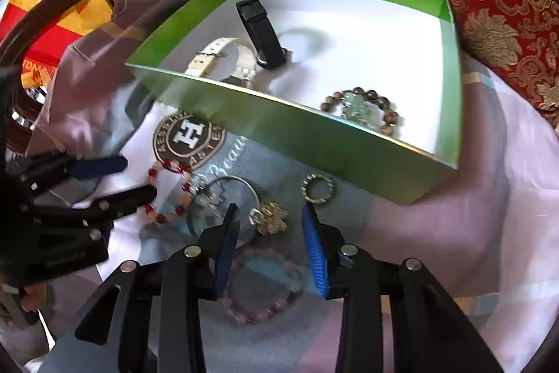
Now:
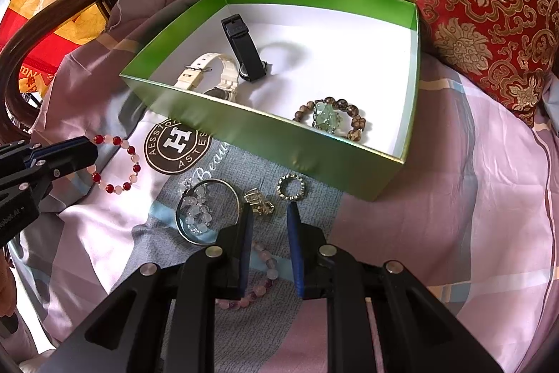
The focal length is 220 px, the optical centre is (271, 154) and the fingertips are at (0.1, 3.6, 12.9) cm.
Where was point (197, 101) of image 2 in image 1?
[211, 90]
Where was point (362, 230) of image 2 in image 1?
[395, 237]
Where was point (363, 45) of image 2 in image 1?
[390, 33]
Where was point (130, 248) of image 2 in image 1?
[137, 251]
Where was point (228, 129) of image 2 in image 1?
[246, 121]
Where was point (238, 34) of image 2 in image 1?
[255, 17]
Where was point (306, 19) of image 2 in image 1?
[328, 4]
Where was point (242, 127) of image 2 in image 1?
[261, 118]
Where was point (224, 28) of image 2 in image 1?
[239, 11]
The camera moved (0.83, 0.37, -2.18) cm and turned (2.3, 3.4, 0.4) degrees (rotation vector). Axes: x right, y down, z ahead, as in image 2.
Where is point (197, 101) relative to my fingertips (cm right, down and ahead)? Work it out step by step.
In image 1: (211, 90)
Lens distortion: small
Corrected for the turn = (211, 90) rotated by (-2.3, -3.4, -0.4) degrees = (197, 99)
Disparity in y = 99 − 101 = -2 px, too small to triangulate
Estimated depth ≈ 15.4 cm
Right of the camera ≈ -5.5 cm
Down from the camera ≈ -3.9 cm
From the fingertips = (right, down, depth) − fingertips = (-5.5, -3.9, 15.4) − (0.1, 3.6, 12.9) = (-5.6, -7.5, 2.5) cm
Would the fingertips close on that exact spot? no
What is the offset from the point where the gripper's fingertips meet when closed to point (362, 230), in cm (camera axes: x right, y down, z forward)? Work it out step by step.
In image 1: (395, 237)
Lens distortion: too large to triangulate
Estimated depth ≈ 14.7 cm
Right of the camera ≈ 6.8 cm
Down from the camera ≈ 5.7 cm
From the fingertips = (right, down, depth) − fingertips = (6.8, 5.7, 14.7) − (0.1, 3.6, 12.9) = (6.7, 2.1, 1.8) cm
Would the fingertips close on that exact spot? no
